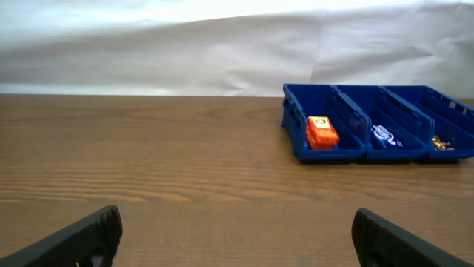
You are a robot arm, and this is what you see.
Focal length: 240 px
Operator: What's the distance between the gripper's fingertips and the orange box at 321,134 in mm?
Robot: 326 mm in a straight line.
Operator: Is the blue packet at 384,140 leftward or rightward of the gripper?
Robot: That's right.
Operator: How far is the blue packet at 384,140 beyond where the jaws currently end, along the gripper axis in mm?
Robot: 289 mm forward.
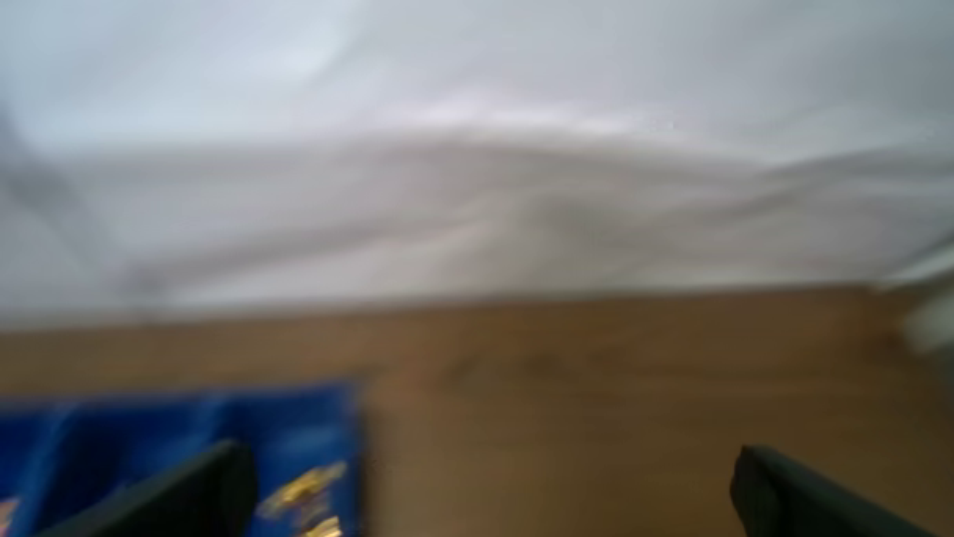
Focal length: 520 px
Operator: What's the distance between the gripper's fingertips and the blue tray at 82,448 in mm?
Robot: 384 mm in a straight line.
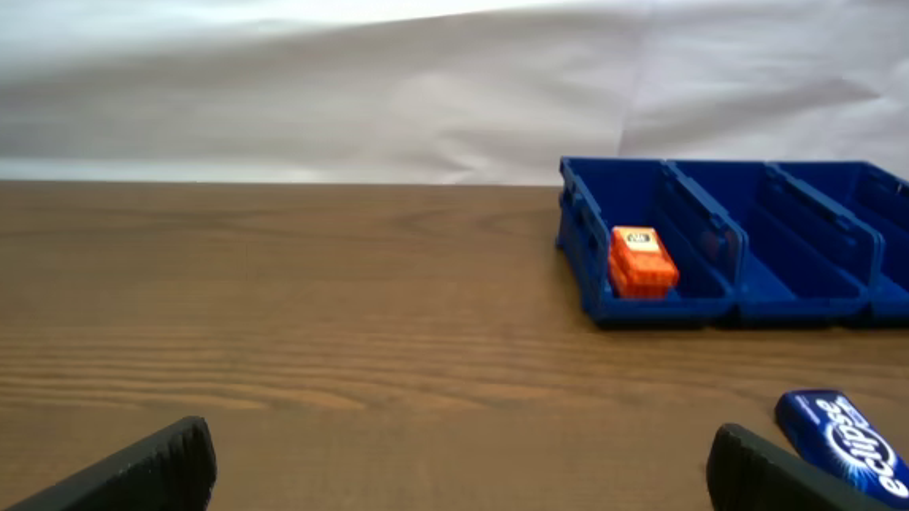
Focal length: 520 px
Operator: What's the distance between the gripper's fingertips and the blue rectangular gum pack at 836,440 in mm?
Robot: 281 mm in a straight line.
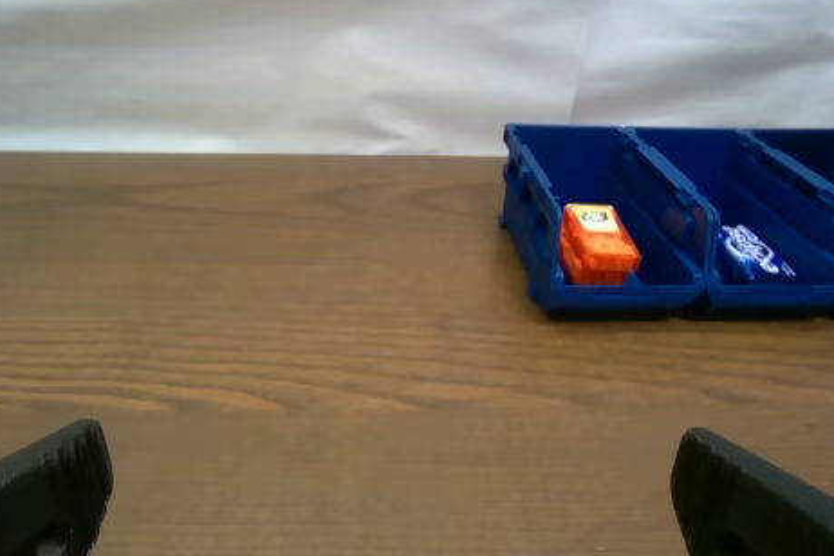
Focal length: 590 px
Operator: What's the distance between the gripper's fingertips and the blue packet at 750,262 in mm?
Robot: 386 mm in a straight line.
